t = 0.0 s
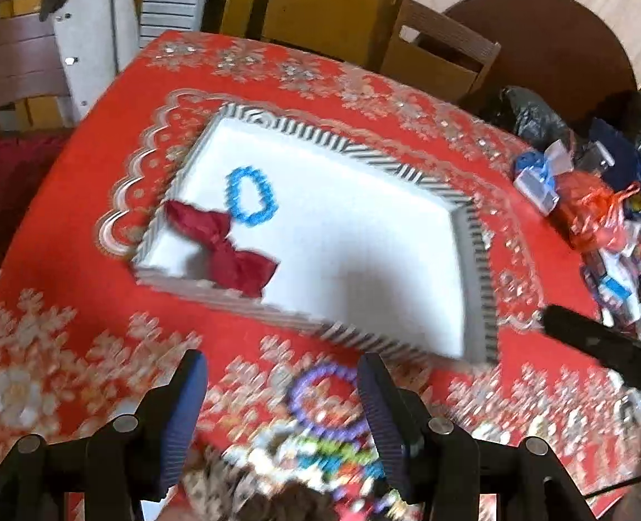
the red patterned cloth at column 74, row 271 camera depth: 227 millimeters.
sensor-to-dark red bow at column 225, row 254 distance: 248 millimeters.
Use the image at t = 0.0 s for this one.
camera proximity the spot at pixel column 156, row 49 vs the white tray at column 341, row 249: The white tray at column 341, row 249.
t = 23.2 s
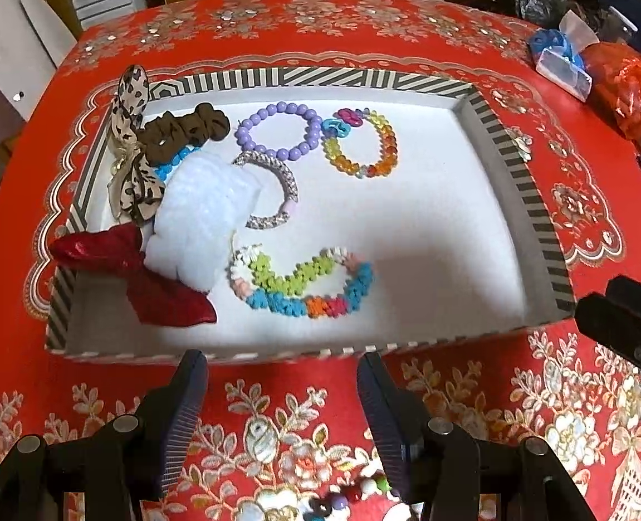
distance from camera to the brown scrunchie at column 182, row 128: 235 millimeters.
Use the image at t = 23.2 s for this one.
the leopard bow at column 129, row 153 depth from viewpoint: 222 millimeters.
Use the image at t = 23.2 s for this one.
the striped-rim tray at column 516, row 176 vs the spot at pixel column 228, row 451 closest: The spot at pixel column 228, row 451.
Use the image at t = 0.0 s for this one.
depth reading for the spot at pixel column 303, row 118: 443 millimeters.
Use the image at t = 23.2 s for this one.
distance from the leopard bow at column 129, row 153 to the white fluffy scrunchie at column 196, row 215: 106 millimeters.
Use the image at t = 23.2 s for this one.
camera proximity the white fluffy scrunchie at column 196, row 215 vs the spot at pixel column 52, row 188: The white fluffy scrunchie at column 196, row 215.
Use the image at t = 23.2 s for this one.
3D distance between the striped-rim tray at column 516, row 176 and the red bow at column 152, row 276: 273 millimeters.
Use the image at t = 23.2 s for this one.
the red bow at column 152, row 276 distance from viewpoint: 168 millimeters.
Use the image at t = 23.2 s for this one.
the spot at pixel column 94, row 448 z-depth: 58 millimeters.
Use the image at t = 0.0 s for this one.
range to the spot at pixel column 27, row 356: 178 millimeters.
